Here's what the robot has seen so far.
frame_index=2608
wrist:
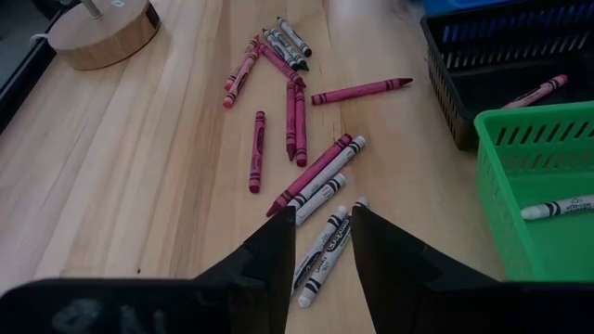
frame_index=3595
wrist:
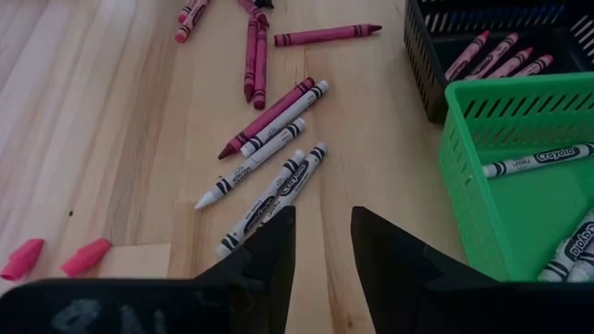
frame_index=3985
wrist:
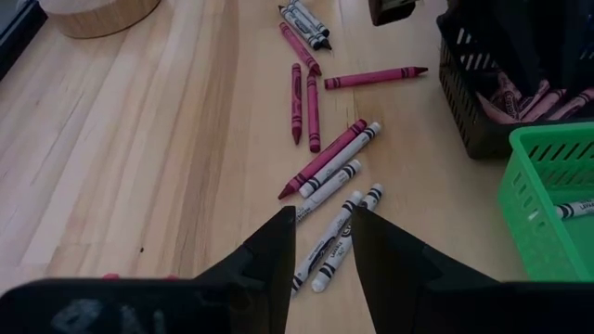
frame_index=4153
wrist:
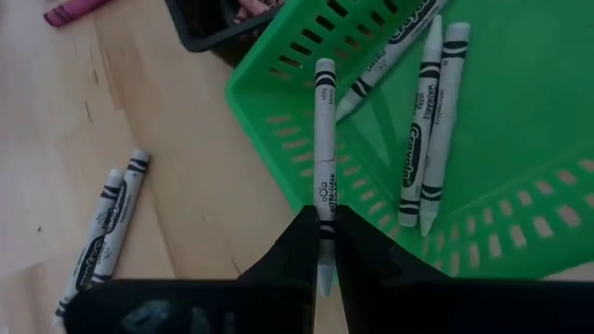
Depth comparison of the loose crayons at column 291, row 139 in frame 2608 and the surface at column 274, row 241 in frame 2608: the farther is the loose crayons at column 291, row 139 in frame 2608.
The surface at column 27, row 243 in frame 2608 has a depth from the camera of 24.8 cm.
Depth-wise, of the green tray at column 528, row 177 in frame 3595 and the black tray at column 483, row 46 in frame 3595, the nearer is the green tray.
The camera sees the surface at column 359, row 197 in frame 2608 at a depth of 21.9 cm.
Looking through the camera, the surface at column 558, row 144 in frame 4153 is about 13.7 cm away.
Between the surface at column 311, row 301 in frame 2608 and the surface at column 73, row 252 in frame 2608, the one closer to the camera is the surface at column 311, row 301 in frame 2608.
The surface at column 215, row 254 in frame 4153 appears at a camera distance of 15.4 cm.
